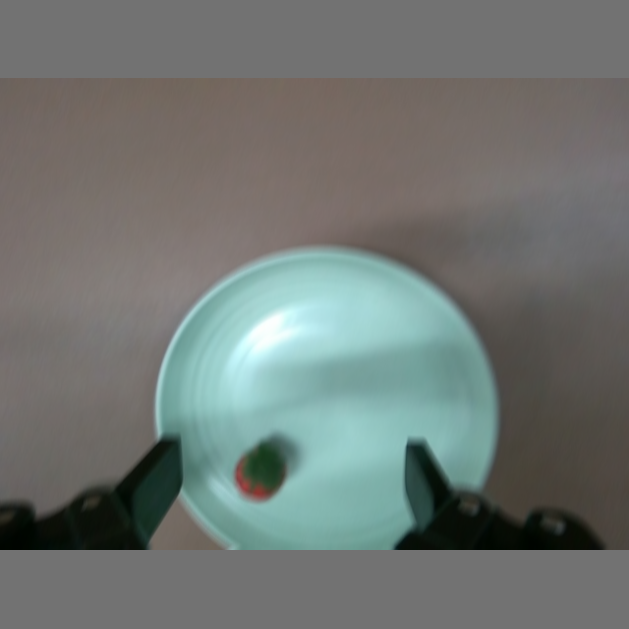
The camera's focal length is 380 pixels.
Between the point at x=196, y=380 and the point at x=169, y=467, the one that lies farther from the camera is the point at x=196, y=380.
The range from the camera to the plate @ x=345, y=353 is 23.8 centimetres.
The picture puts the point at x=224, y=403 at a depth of 24.4 centimetres.
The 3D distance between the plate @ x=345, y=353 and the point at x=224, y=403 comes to 8.4 centimetres.
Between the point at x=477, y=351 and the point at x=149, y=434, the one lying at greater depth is the point at x=149, y=434.
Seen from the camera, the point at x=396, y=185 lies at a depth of 23.2 centimetres.
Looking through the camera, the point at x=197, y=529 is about 26.1 centimetres away.
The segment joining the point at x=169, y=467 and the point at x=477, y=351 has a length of 16.5 centimetres.
